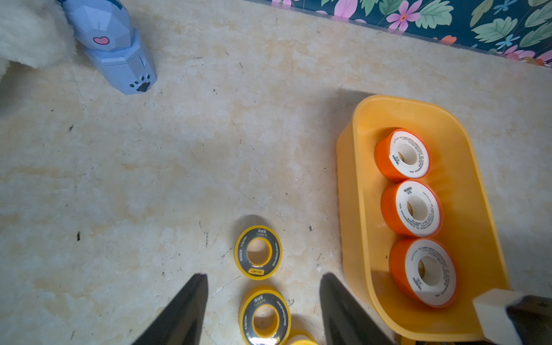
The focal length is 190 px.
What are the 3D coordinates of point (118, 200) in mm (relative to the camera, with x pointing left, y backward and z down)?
(173, -225, 30)

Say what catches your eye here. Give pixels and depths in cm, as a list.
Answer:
- black-and-yellow sealing tape spool (264, 319): 21.4 cm

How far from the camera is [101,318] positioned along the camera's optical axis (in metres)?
0.193

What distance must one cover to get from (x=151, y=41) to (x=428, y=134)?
432 mm

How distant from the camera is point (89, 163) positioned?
0.759ft

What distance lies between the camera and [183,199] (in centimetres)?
23.6

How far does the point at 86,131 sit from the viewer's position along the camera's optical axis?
0.241 meters

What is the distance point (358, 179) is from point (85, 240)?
0.301m

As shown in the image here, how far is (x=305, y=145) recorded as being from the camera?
0.284 meters

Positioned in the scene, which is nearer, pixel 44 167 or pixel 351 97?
pixel 44 167

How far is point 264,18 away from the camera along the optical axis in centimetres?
34.4

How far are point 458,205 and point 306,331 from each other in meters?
0.237

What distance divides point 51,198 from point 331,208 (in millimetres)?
333

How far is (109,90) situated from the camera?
26.1cm

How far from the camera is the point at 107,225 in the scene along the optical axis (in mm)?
216

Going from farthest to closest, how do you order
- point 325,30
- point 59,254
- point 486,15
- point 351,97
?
point 486,15, point 325,30, point 351,97, point 59,254

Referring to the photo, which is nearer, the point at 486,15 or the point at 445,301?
the point at 445,301

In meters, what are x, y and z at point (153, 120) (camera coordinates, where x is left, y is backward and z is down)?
(0.153, -0.259, -0.067)
